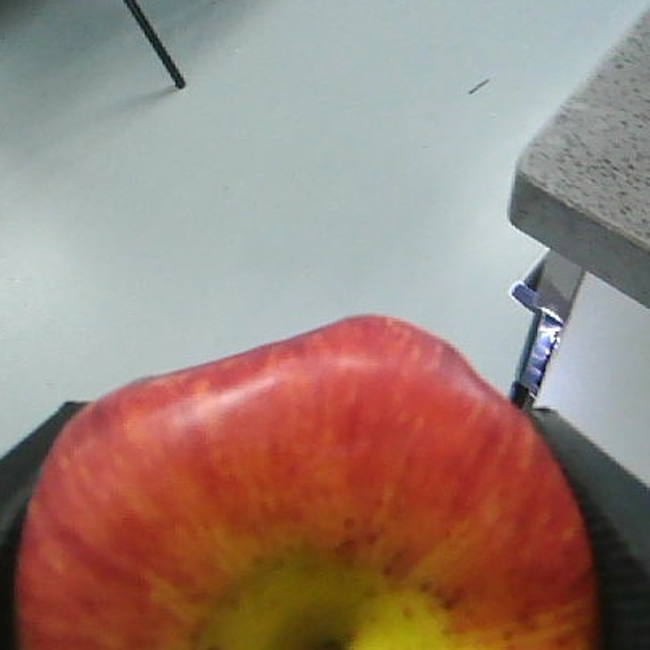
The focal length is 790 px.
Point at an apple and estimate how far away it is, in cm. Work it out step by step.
Position in the image: (306, 523)
Opposite edges: (32, 495), (571, 495)
Span in the image = 571 - 32 = 539 px
True span: about 5.8 cm
Depth = focal length * true span / span in the image = 790 * 5.8 / 539 = 8.5 cm
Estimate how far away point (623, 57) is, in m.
0.36
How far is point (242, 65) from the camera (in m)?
1.47
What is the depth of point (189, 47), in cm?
150.8
